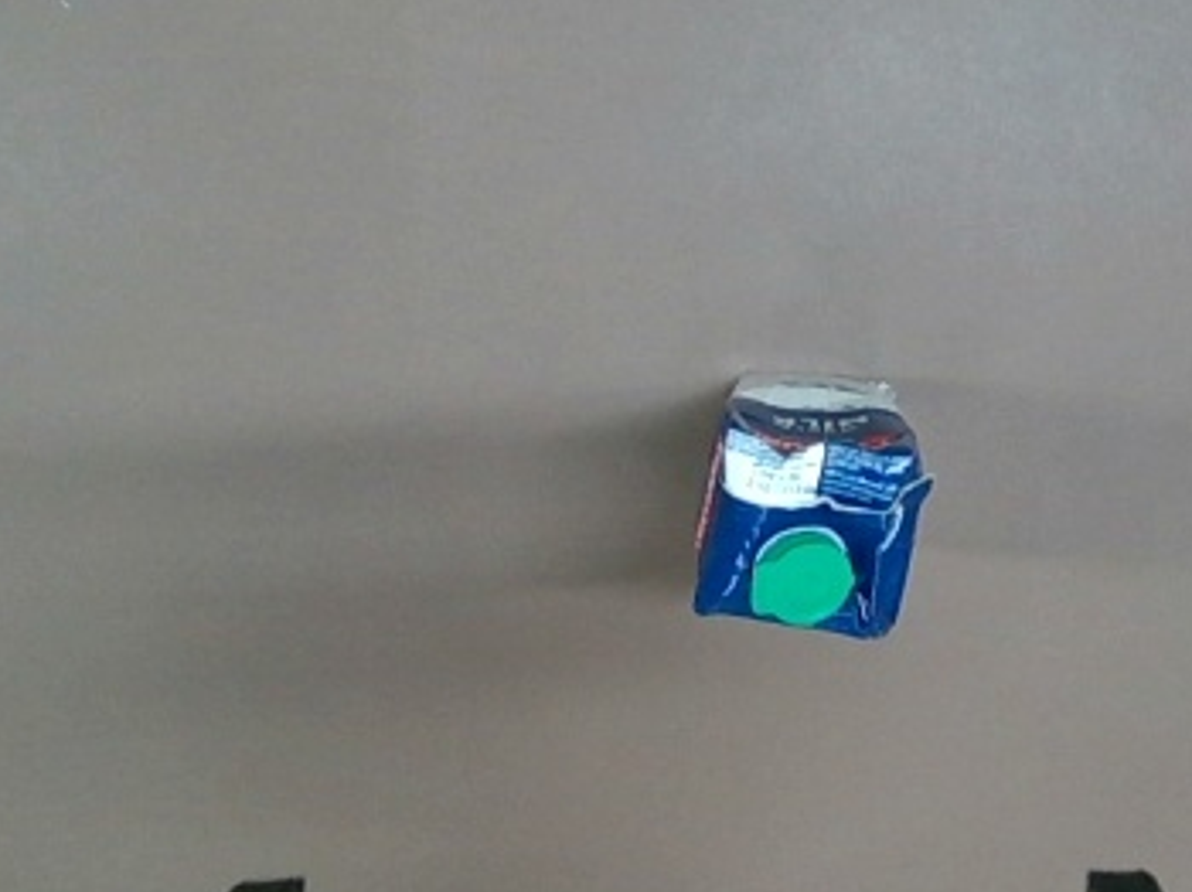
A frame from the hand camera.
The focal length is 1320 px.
I'm curious how wide the green cap @ (802, 566) is. Answer in inches. Just the number. Answer: 1.3
